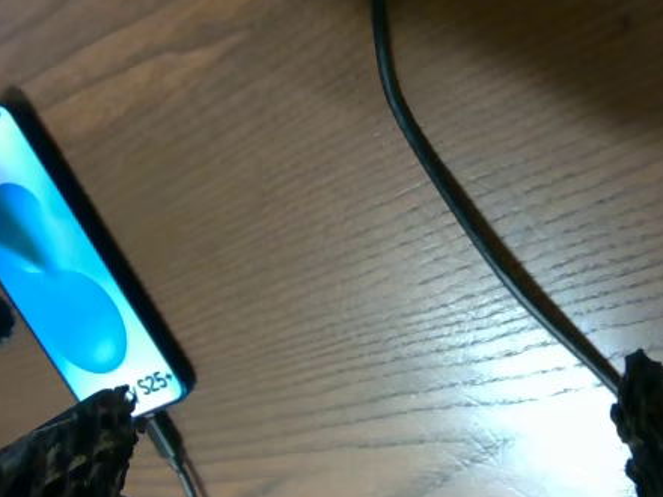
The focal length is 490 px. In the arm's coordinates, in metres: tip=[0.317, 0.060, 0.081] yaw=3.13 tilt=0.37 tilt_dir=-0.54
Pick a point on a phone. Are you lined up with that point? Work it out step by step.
Phone: at (5, 179)
Spot straight below the gripper: (435, 277)
Gap right in the picture ≈ -0.197 m
Gap up in the picture ≈ 0.029 m
Picture right, in the arm's axes = (cos(yaw), sin(yaw)) = (cos(3.13), sin(3.13)) = (-1.000, 0.012)
Picture up, in the arm's axes = (-sin(yaw), cos(yaw)) = (-0.012, -1.000)
Move = gap right × picture right + gap up × picture up = -0.197 × (-1.000, 0.012) + 0.029 × (-0.012, -1.000) = (0.197, -0.031) m
Goal = tip + move = (0.317, 0.060) + (0.197, -0.031) = (0.514, 0.029) m
Distance to move = √(0.197² + (-0.031)²) = 0.199 m
Lined up (within 0.02 m)? 0.199 ≥ 0.02, so no
